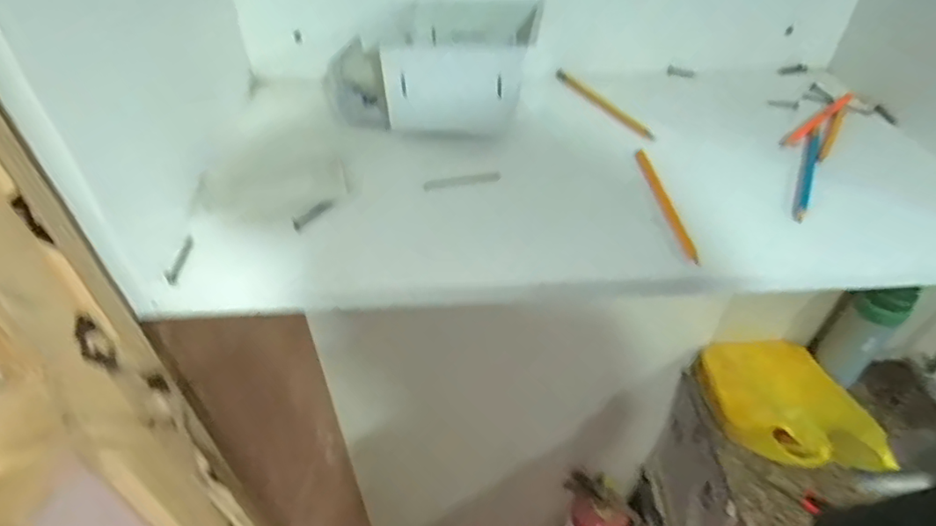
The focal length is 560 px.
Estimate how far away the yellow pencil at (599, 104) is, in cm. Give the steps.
Edges: (556, 71), (653, 139)
Physical size parallel to the image plane ≈ 12.5 cm
Size in the image = √((653 − 556)² + (139 − 71)²) = 118 px
Distance = focal length × physical size / size in the image = 560 × 12.5 / 118 = 59.3 cm
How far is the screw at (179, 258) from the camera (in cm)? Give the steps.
Edges: (189, 234), (168, 283)
Physical size parallel to the image plane ≈ 4.0 cm
Size in the image = √((189 − 168)² + (283 − 234)²) = 53 px
Distance = focal length × physical size / size in the image = 560 × 4.0 / 53 = 42.3 cm
